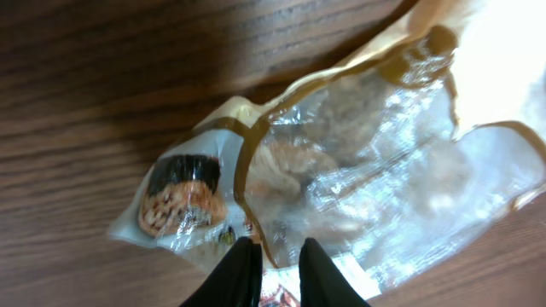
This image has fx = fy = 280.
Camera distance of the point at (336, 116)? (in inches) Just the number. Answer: 4.5
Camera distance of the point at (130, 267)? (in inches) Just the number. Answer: 5.8
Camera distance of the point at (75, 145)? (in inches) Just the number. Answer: 4.3
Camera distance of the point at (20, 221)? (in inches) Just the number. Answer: 4.8
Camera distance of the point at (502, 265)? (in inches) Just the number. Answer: 8.5
